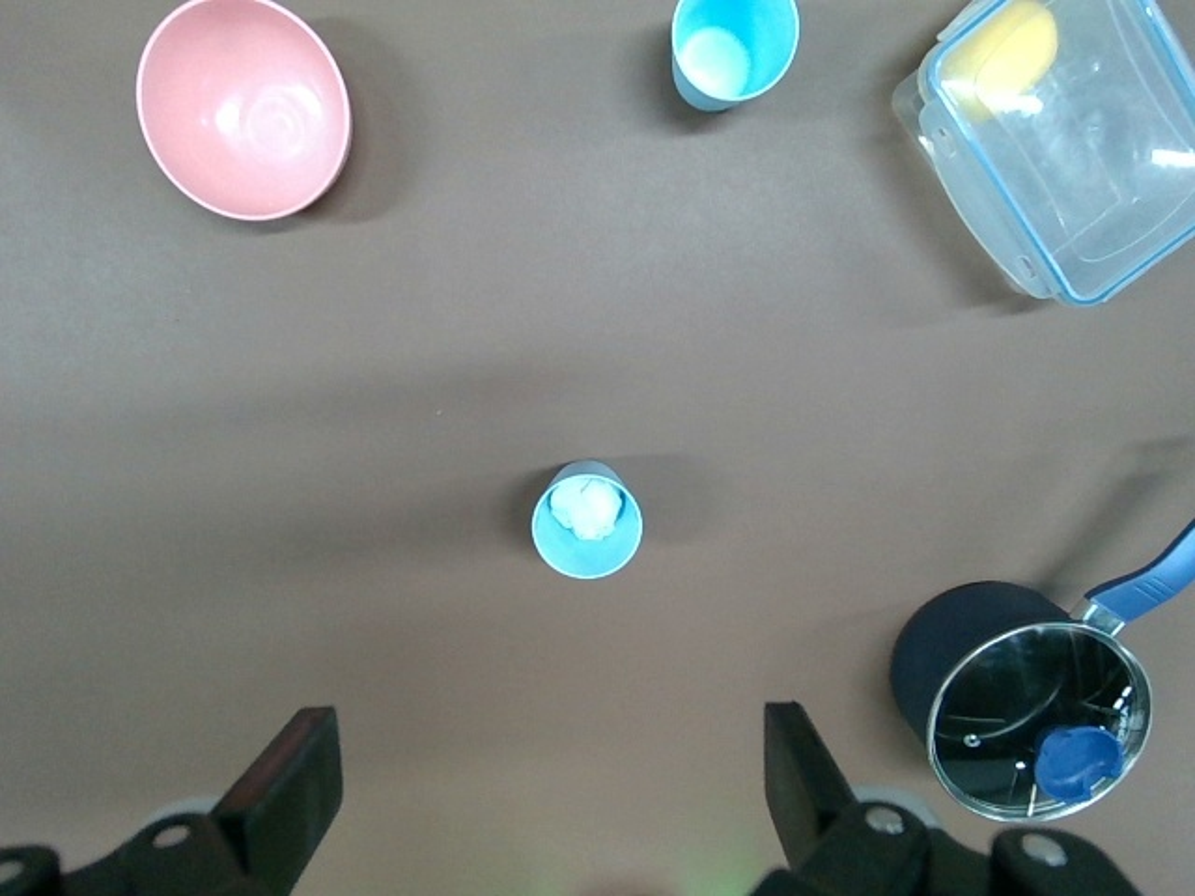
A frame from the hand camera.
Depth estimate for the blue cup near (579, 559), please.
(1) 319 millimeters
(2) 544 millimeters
(2) 544 millimeters
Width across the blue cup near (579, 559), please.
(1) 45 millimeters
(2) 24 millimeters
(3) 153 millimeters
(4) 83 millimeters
(4) 83 millimeters
